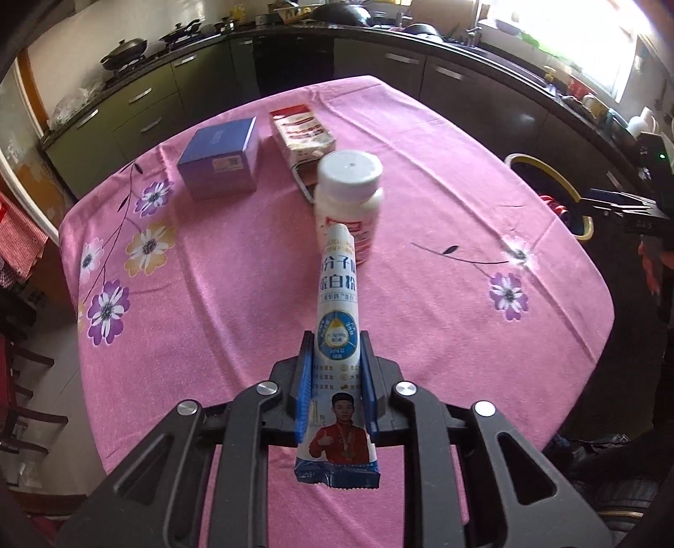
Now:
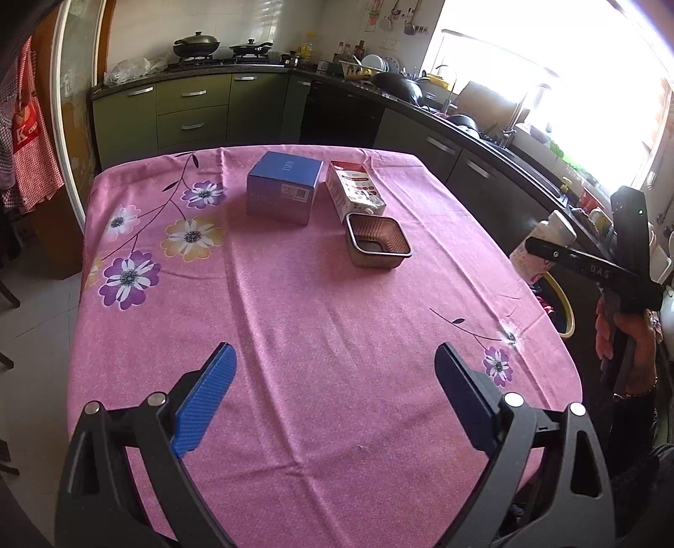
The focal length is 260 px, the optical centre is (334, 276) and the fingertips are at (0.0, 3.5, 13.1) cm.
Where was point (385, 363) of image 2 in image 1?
[364, 324]
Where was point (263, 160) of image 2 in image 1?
[192, 142]
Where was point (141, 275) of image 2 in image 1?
[115, 304]
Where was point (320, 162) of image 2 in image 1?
[252, 120]
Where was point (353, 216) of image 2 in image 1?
[301, 165]
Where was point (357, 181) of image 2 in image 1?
[301, 124]
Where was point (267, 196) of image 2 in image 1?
[203, 178]
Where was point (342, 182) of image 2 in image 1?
[282, 131]
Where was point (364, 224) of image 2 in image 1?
[315, 170]
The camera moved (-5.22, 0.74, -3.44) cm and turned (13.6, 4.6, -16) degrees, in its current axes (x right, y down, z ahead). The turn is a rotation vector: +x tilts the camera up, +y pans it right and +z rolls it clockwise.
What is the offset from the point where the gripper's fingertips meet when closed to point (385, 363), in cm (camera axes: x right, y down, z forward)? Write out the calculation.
In image 1: (364, 324)
Lens distortion: small
Corrected for the turn = (364, 324) rotated by (-13.6, -4.6, 16) degrees = (320, 395)
Parallax in x = 320 - 385 = -65 px
Pixels from centre = 320 - 334 = -14 px
Depth = (focal length · move right - pixels from centre · move ahead) / parallax = (260 · (-5.22) - (-14) · (-3.44)) / (-65) = (-1357.2 - 48.16) / (-65) = -1405.36 / (-65) = 21.6 cm
Right of the camera ≈ 4.4 cm
Down from the camera ≈ 7.7 cm
From the fingertips = (right, down, depth) - fingertips = (4.4, 7.7, 21.6) - (0.0, 3.5, 13.1) = (4.4, 4.2, 8.5) cm
If I closed now, would that point be between the fingertips? no
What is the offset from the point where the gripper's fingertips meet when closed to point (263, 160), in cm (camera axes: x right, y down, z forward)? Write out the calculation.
In image 1: (192, 142)
Lens distortion: too large to triangulate
Depth by eye ≈ 28.7 cm
Right of the camera ≈ -8.7 cm
Down from the camera ≈ -14.2 cm
From the fingertips = (right, down, depth) - fingertips = (-8.7, -14.2, 28.7) - (0.0, 3.5, 13.1) = (-8.7, -17.7, 15.6) cm
If I closed now, would that point be between the fingertips? no
